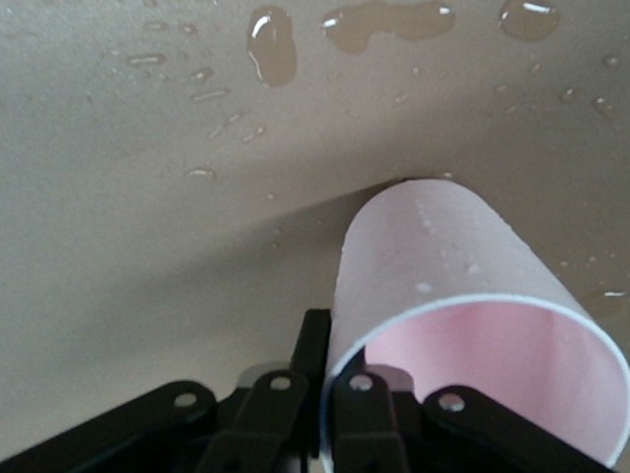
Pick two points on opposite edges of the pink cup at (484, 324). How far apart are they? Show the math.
True size ≈ 6.1 cm
Edges: (333, 330), (593, 320)
Size in the image = √((593 − 333)² + (330 − 320)²) = 260 px
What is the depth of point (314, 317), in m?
0.154
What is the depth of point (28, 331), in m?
0.218
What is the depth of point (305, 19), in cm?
17.3
